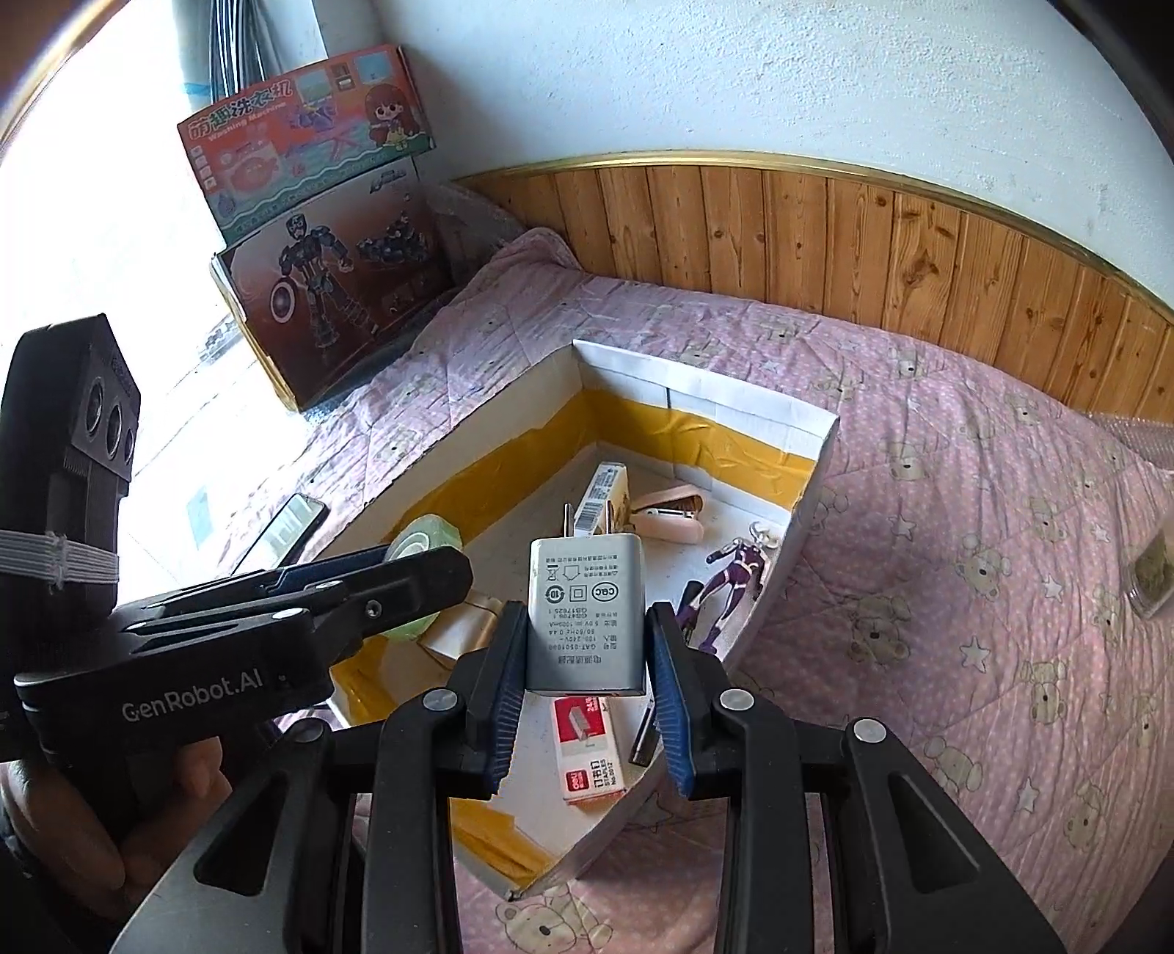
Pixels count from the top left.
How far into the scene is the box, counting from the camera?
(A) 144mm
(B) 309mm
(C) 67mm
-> B
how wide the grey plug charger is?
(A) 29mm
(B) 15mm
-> A
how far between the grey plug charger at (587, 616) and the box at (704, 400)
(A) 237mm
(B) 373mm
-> A
